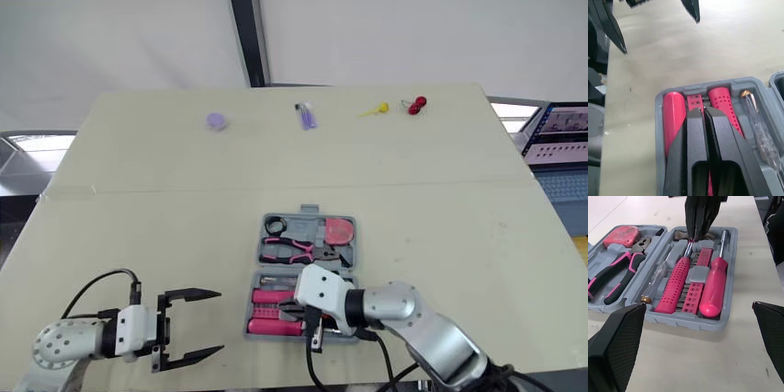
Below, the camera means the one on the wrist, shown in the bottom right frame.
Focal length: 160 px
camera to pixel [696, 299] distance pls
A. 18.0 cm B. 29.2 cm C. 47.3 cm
A
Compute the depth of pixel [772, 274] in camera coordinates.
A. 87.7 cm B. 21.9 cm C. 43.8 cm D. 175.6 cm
B
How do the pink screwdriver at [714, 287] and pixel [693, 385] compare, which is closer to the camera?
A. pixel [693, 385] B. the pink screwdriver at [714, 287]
A
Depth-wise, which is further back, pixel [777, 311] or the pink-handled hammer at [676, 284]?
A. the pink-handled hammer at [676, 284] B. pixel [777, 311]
A
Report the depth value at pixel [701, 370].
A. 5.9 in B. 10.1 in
A
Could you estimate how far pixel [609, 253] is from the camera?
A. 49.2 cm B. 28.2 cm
B
